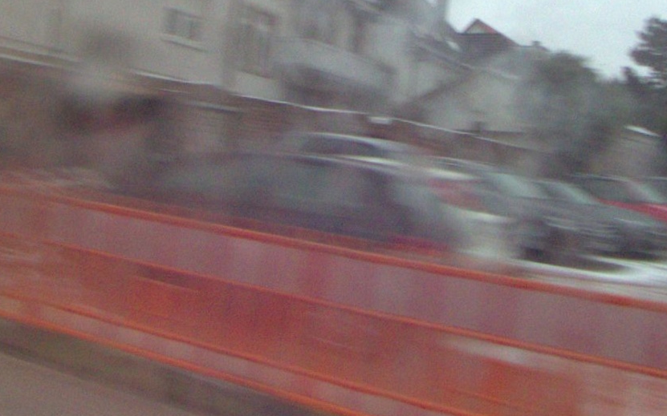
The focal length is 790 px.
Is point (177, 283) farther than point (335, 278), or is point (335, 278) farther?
point (177, 283)

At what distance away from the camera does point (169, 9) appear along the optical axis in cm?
2017

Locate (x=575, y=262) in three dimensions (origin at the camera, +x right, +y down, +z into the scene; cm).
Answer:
(424, 92, 1397)

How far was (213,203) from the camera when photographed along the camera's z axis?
4865 millimetres

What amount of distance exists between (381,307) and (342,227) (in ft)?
1.63

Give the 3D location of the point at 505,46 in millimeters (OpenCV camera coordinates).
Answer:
(10652, -9663, 49094)

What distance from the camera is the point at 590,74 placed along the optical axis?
2325cm

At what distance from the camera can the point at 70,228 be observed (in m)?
5.35

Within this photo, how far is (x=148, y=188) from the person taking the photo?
16.5ft

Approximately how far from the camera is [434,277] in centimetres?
424

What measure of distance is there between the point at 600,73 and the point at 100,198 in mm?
21224

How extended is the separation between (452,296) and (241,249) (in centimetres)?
132

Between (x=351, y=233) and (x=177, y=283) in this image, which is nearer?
(x=351, y=233)

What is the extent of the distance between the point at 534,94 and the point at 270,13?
8.90 m

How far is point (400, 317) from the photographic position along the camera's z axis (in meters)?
4.34

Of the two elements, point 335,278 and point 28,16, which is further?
point 28,16

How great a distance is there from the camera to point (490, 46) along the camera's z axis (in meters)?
49.4

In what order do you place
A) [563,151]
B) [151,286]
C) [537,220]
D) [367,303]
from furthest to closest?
[563,151] → [537,220] → [151,286] → [367,303]

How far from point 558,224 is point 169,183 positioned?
9.38 meters

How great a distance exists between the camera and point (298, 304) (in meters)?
4.63

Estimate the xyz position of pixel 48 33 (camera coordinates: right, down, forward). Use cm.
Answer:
(-631, -372, 1736)

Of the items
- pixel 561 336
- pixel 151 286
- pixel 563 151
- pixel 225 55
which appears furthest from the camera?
pixel 563 151

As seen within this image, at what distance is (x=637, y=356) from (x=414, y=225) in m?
2.59
